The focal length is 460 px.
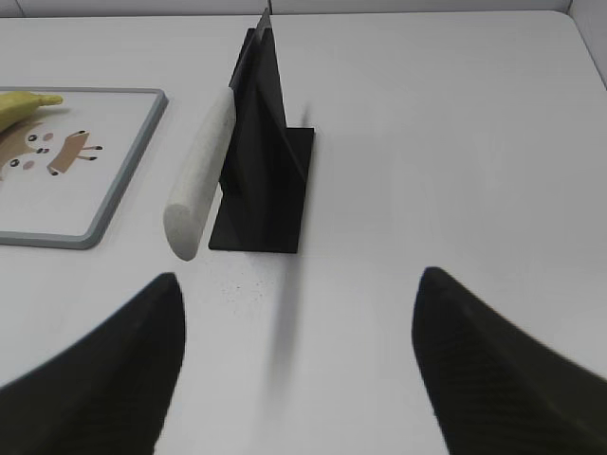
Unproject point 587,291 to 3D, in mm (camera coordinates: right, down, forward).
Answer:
(208, 60, 346)

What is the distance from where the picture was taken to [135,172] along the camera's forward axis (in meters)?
0.466

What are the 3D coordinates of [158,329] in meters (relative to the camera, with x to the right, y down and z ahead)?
(-0.032, 0.026, 0.101)

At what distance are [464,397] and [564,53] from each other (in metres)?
0.550

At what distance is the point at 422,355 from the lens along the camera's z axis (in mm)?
115

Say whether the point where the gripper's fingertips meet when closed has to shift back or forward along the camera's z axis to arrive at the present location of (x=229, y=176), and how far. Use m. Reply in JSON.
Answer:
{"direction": "forward", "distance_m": 0.198}

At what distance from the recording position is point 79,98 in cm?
54.1

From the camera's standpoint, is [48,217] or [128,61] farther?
[128,61]

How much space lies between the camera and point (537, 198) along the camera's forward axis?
0.403 metres

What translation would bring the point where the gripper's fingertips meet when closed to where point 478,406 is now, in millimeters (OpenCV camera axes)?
(33, 10, -36)

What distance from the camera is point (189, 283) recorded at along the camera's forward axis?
37.7 cm

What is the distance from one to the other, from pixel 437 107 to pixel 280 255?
0.238 m

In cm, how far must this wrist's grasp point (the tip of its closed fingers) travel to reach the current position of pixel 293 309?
24.0

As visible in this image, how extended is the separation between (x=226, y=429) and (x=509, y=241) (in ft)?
0.845

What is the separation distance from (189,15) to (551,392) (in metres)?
0.685

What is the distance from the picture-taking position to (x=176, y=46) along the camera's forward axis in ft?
1.971

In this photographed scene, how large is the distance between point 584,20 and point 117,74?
0.561 meters

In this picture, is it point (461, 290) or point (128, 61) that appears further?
point (128, 61)

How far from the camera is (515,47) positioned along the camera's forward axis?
54.3 centimetres

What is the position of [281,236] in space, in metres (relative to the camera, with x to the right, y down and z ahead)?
(-0.021, 0.022, 0.393)

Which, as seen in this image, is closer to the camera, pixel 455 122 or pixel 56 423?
pixel 56 423

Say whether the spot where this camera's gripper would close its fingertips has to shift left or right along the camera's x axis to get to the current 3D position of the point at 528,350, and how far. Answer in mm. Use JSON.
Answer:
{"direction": "right", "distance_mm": 40}

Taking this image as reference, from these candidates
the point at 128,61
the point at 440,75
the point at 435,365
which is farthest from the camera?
the point at 128,61

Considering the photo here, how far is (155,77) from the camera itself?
563 millimetres

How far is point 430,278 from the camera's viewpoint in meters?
0.111

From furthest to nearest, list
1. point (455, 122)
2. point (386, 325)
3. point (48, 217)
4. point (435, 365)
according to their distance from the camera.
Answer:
point (455, 122)
point (48, 217)
point (386, 325)
point (435, 365)

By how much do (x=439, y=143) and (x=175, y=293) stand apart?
0.388 m
